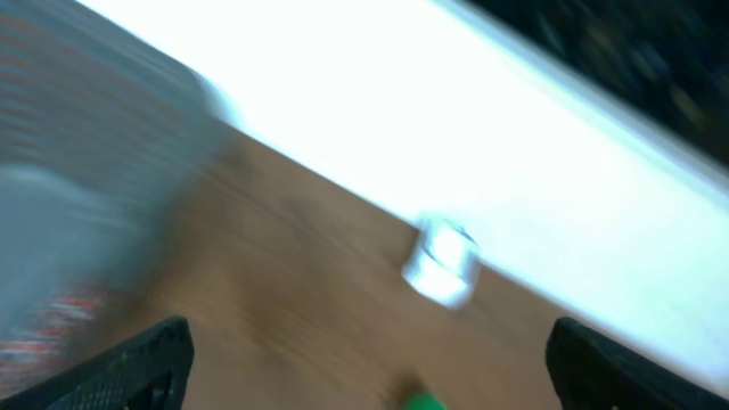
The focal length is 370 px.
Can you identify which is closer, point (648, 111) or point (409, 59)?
point (409, 59)

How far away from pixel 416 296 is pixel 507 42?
1.404 feet

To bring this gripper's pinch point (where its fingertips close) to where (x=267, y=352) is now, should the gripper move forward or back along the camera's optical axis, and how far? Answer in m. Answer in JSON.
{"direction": "forward", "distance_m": 0.400}

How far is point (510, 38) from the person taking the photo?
0.522 meters

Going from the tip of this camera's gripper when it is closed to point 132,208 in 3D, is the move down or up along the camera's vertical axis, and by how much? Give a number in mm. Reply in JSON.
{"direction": "up", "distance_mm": 29}

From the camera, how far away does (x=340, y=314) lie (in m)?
0.573

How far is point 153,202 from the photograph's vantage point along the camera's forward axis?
1.671 ft

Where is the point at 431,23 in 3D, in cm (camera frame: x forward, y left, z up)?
(48.5, -8.4, 24.0)

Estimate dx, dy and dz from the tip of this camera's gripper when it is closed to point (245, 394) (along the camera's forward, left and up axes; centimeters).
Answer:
(36.0, 15.0, -20.1)

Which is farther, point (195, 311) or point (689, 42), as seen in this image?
point (689, 42)

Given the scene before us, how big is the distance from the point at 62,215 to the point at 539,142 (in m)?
0.658

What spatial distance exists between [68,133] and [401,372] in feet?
1.857

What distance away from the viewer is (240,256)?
55.7cm

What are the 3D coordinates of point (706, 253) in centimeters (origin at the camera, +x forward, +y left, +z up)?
(63.4, -58.7, -8.3)

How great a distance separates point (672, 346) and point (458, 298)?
0.563 m

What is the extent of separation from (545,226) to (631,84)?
264 millimetres

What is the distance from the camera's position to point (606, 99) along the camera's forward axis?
1.803ft

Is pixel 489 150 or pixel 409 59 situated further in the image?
pixel 489 150

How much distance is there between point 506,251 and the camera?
741 mm

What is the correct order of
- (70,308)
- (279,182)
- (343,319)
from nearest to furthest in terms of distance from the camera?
(70,308) → (343,319) → (279,182)

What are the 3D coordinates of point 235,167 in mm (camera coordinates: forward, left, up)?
(646, 231, 66)

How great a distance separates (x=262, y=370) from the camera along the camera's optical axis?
1.576 ft

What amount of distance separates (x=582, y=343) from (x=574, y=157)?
567mm

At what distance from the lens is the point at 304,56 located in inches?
21.85

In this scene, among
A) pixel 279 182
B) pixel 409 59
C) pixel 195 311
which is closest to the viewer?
pixel 195 311

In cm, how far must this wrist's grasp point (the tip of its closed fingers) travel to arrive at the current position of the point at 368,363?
49.3

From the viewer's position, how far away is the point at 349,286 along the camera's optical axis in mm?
609
